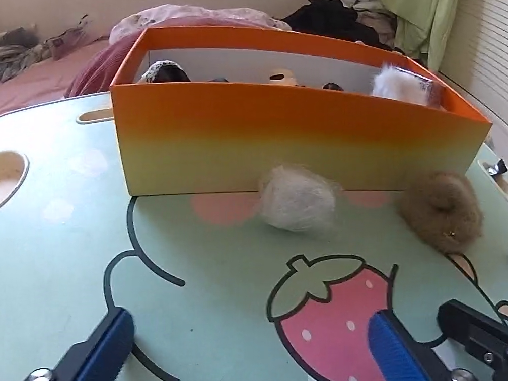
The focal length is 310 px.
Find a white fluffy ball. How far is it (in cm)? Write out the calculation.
Pixel: (297, 205)
Opposite edges: (260, 191), (337, 207)
Size in pixels = sqrt((337 - 260)^2 + (207 - 191)^2) = 79 px
Actual size: about 3.7 cm
Depth = focal length * actual size / size in pixels = 310 * 3.7 / 79 = 14.5 cm
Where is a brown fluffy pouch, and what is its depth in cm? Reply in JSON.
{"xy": [440, 213], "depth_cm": 15.6}
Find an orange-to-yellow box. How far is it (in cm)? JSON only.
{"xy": [292, 142], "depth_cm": 15.4}
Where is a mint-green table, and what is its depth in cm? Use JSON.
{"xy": [25, 293], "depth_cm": 12.0}
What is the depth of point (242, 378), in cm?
11.0
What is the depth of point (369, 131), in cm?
15.3
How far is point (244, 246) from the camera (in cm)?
15.4
